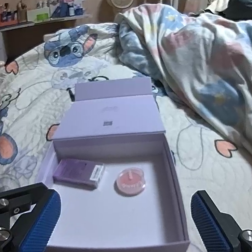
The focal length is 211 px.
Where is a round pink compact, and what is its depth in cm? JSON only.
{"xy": [130, 182], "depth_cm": 35.8}
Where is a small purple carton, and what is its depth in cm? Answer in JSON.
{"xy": [79, 171], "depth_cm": 37.8}
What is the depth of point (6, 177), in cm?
36.4
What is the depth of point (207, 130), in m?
0.47
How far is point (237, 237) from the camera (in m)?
0.07
